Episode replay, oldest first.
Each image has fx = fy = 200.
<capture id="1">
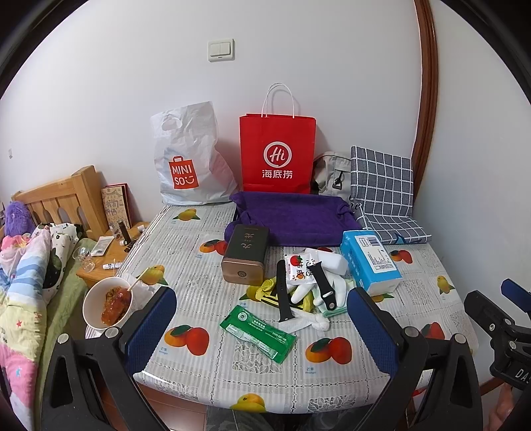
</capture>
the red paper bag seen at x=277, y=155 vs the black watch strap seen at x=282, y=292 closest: The black watch strap
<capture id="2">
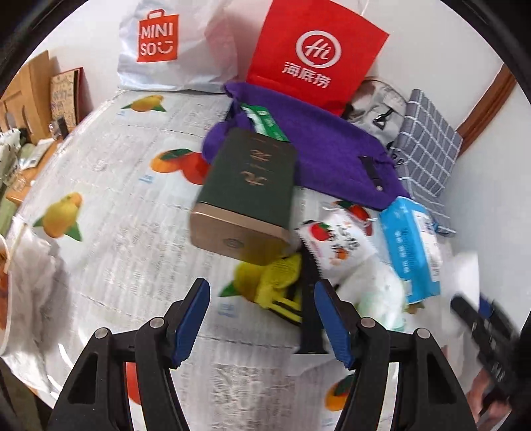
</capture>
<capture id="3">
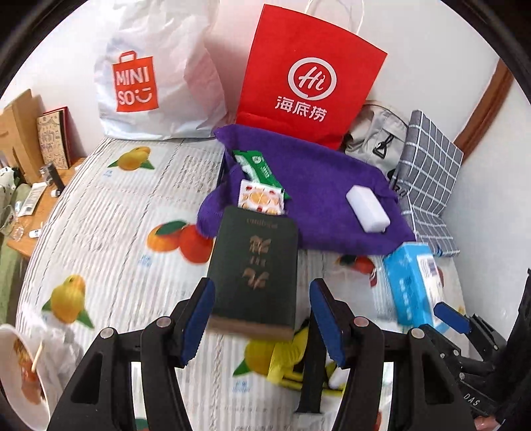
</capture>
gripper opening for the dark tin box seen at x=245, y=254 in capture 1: 0.076 metres
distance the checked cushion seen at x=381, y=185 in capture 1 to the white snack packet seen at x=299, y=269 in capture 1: 0.436 metres
